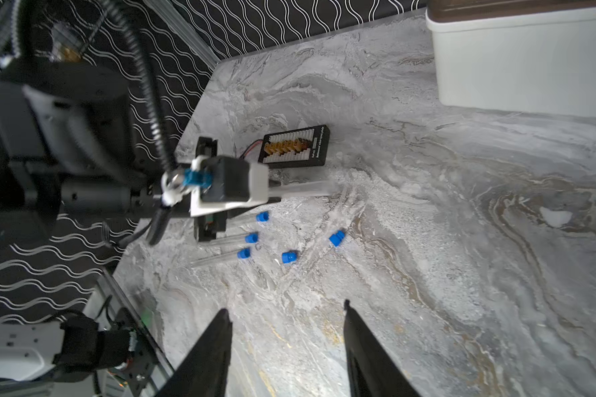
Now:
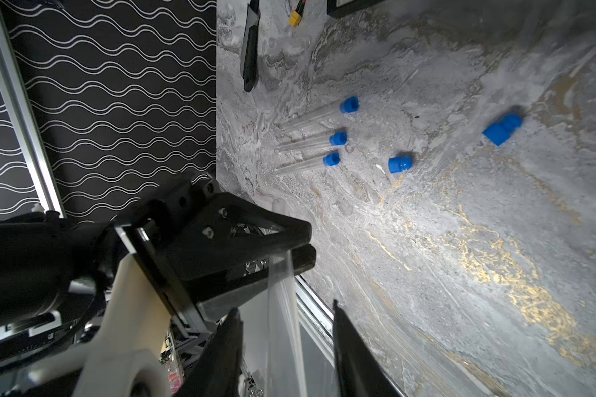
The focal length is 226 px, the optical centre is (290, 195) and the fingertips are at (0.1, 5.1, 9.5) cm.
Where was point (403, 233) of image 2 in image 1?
[288, 313]
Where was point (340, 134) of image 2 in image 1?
[253, 235]
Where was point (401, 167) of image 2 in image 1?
[289, 259]
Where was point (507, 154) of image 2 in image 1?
[340, 252]
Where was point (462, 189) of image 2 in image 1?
[322, 274]
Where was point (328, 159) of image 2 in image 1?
[241, 253]
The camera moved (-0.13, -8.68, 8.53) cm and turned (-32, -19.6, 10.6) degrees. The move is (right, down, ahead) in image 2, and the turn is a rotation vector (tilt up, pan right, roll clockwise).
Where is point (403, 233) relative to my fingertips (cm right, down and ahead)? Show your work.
Match in image 1: (288, 313)
Lens distortion: small, but non-square pixels can throw off triangulation
Depth by eye ≈ 25.8 cm
Right of the camera ≈ 12.9 cm
Down from the camera ≈ 4.0 cm
Offset = (right, down, depth) - fingertips = (12.9, 4.0, 25.8) - (0.1, 5.1, 9.5) = (12.8, -1.1, 16.3) cm
Between the fingers? no
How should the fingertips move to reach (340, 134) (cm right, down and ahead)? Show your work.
Match in image 1: (253, 235)
Lens distortion: small, but non-square pixels can throw off triangulation
Depth by eye ≈ 29.4 cm
Right of the camera ≈ 6.5 cm
Down from the camera ≈ -7.4 cm
Offset = (right, down, depth) - fingertips = (6.5, -7.4, 29.4) - (0.1, 5.1, 9.5) = (6.4, -12.5, 19.9) cm
Between the fingers? no
